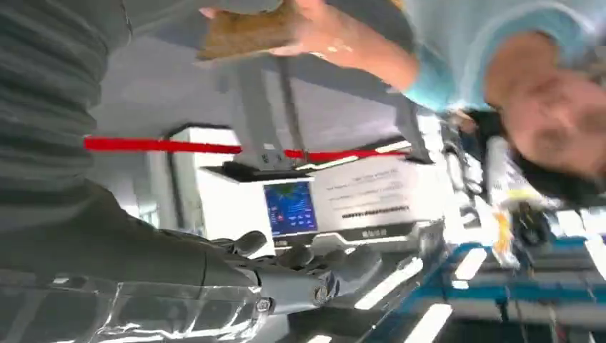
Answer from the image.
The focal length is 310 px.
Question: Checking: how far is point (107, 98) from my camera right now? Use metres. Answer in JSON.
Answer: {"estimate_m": 2.37}

